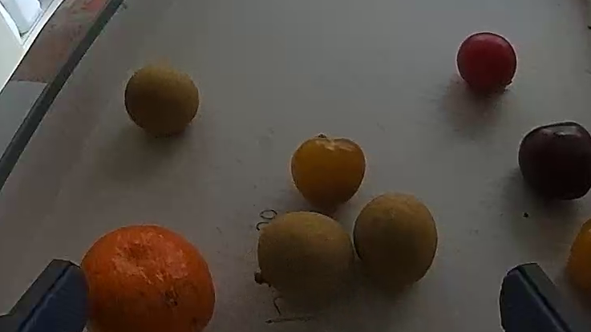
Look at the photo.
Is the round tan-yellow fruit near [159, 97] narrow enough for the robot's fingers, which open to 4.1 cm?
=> Yes
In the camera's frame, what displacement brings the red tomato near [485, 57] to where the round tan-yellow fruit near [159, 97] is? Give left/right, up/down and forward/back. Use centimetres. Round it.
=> 12 left, 1 down and 0 forward
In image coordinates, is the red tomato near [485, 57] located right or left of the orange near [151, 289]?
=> right
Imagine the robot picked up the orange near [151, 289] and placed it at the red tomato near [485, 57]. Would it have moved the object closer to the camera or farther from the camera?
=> farther
